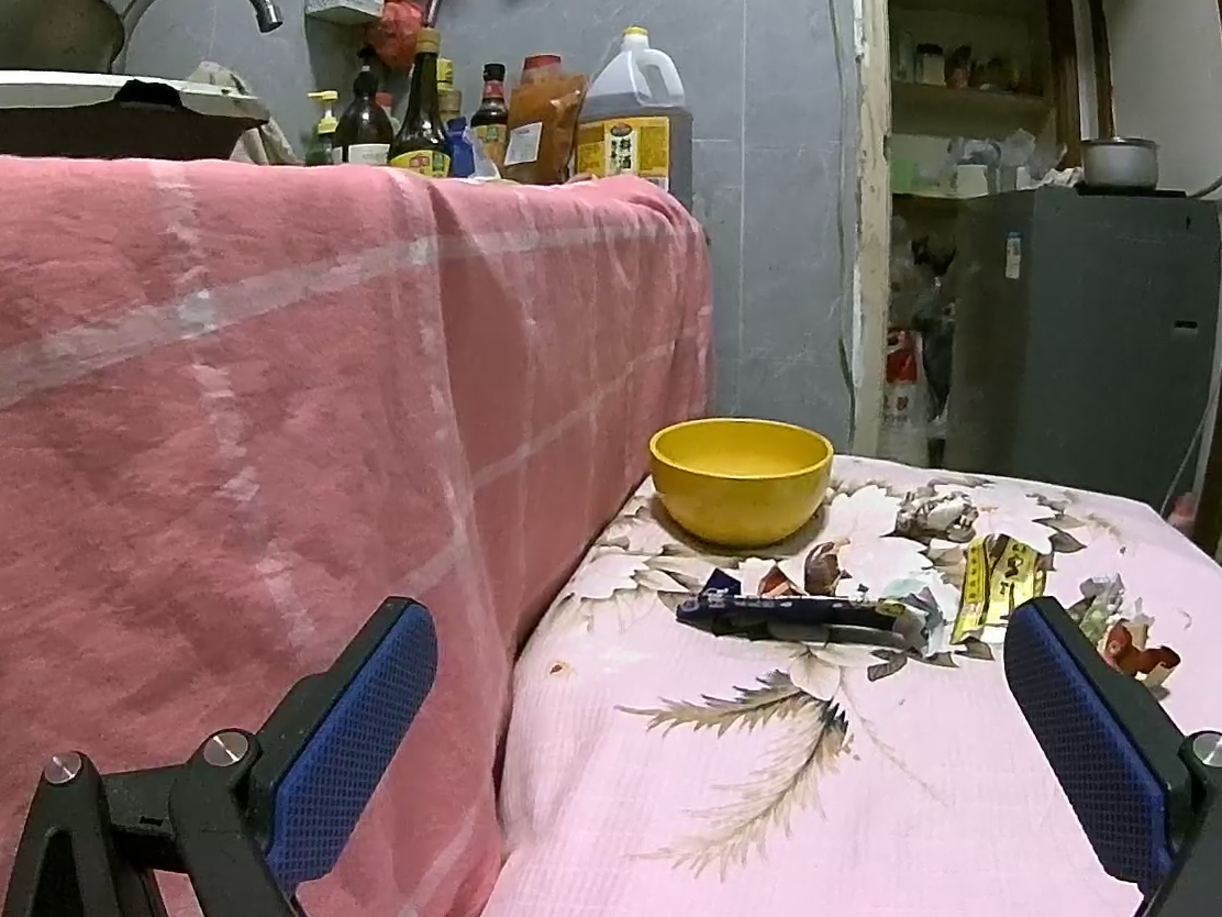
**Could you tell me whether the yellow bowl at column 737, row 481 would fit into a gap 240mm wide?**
yes

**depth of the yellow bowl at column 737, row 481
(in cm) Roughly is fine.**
44cm

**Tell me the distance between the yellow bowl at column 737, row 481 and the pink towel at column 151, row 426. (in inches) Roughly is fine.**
15in

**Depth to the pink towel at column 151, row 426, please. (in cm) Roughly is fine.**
10cm

